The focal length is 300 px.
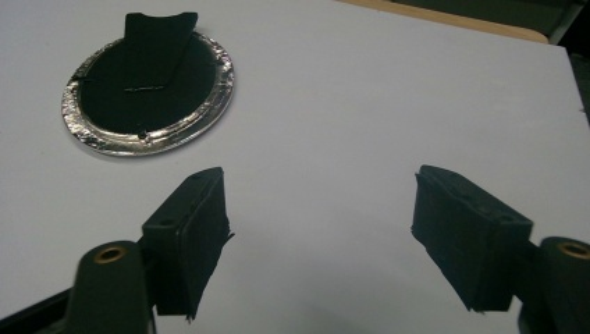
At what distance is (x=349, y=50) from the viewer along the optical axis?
302 mm

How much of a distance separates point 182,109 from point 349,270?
161 millimetres

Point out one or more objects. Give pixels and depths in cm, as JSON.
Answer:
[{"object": "plate", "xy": [209, 105], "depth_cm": 22.9}]

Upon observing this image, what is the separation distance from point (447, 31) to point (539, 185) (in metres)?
0.23

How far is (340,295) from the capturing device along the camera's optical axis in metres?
0.14

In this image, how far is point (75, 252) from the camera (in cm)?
14.8

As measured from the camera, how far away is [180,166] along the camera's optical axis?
189mm

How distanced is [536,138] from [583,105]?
86 mm

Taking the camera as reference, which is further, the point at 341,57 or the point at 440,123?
the point at 341,57

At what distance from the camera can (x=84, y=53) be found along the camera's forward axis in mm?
269

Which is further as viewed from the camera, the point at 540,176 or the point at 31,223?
the point at 540,176

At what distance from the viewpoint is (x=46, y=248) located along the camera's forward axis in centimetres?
14.8

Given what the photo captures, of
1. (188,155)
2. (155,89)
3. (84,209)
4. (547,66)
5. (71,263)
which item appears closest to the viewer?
(71,263)

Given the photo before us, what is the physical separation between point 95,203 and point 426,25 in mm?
377

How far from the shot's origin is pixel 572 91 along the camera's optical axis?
0.913 ft

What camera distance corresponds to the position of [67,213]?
0.16 metres

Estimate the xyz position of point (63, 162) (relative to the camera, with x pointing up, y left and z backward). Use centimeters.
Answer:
(0.3, 14.3, -18.6)

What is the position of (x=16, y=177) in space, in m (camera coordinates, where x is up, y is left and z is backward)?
(-0.006, 0.163, -0.176)
